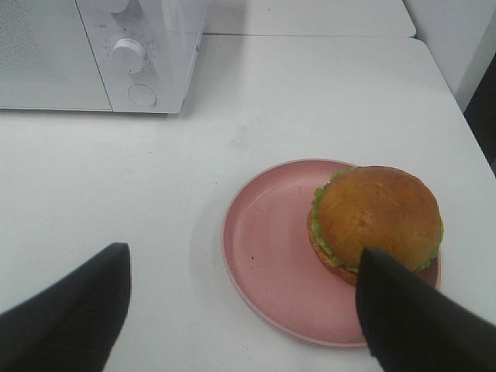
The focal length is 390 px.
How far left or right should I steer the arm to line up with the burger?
0.112 m right

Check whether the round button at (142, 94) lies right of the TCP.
no

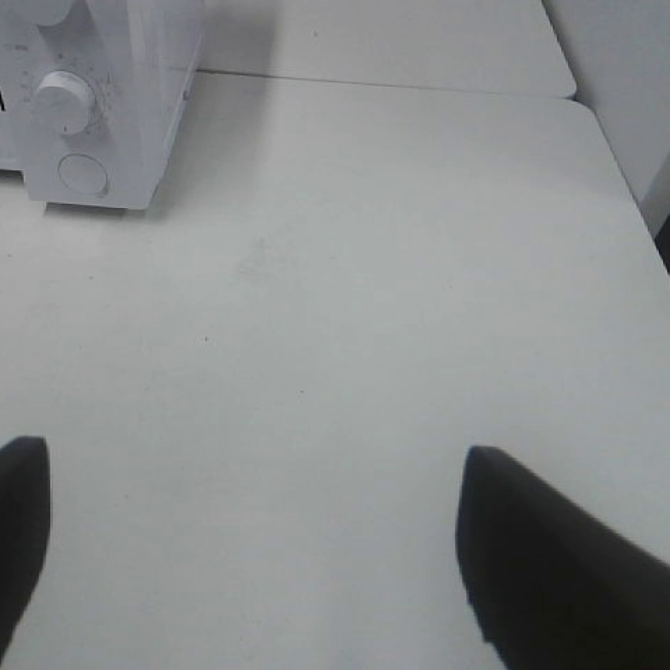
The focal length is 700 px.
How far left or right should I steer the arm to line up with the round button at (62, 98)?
0.121 m left

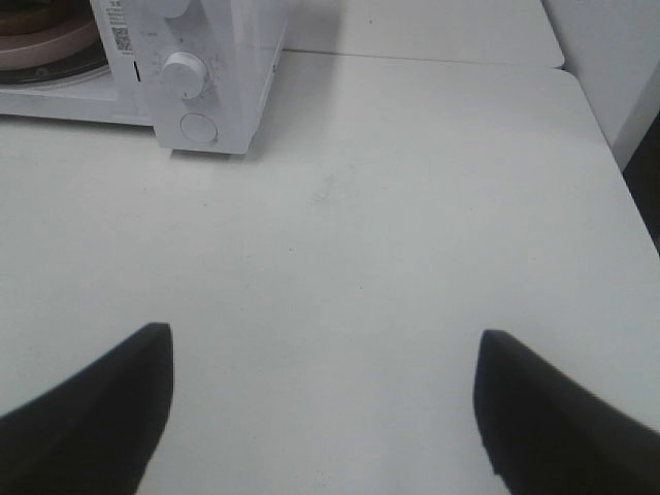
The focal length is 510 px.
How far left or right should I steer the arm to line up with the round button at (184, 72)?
0.119 m left

